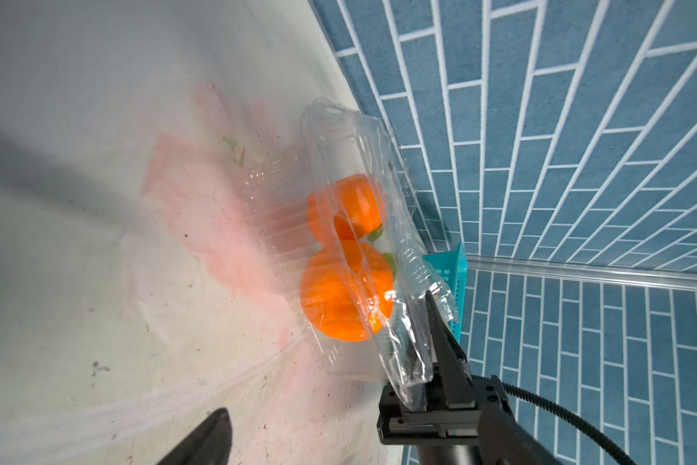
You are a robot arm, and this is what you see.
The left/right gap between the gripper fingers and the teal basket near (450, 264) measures 16 centimetres to the right.
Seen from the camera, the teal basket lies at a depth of 46 centimetres.
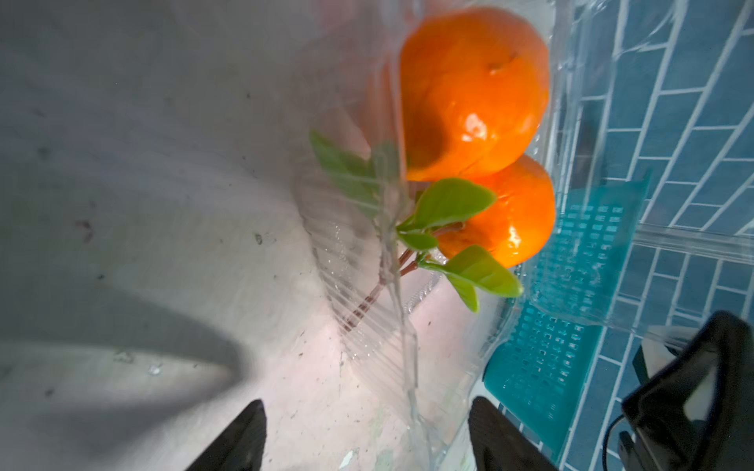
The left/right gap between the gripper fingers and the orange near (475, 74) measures 3 centimetres to the right.
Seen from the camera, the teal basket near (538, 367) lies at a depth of 34 centimetres.
